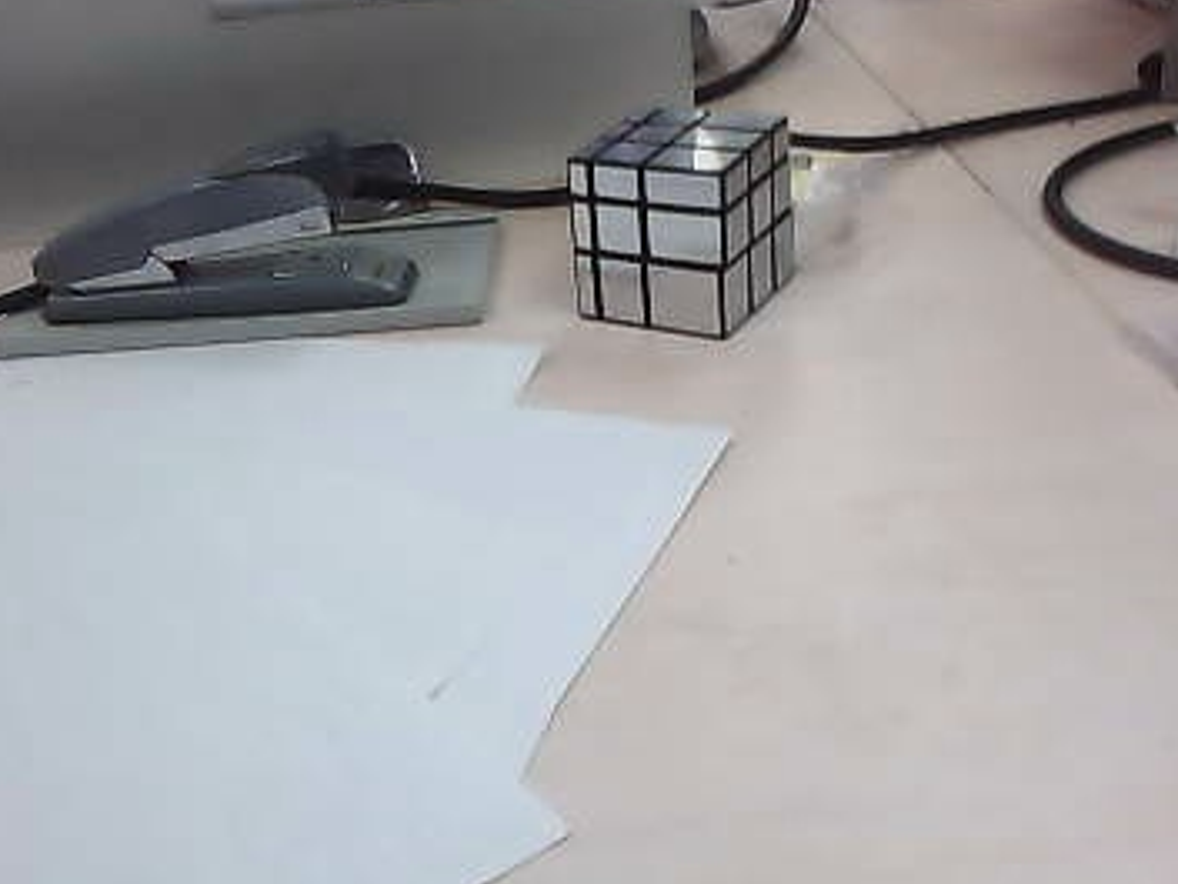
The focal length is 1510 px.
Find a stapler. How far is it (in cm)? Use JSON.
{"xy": [268, 235], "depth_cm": 54.2}
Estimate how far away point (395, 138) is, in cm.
63.5
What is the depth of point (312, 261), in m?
0.55
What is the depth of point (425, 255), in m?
0.58
